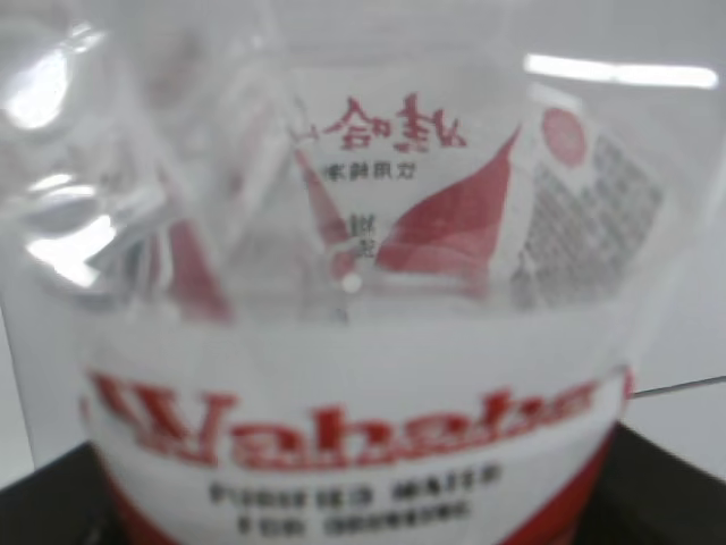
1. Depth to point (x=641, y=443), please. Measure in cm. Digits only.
7.7
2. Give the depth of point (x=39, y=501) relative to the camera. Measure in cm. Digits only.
6.4
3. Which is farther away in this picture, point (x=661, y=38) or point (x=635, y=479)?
point (x=661, y=38)
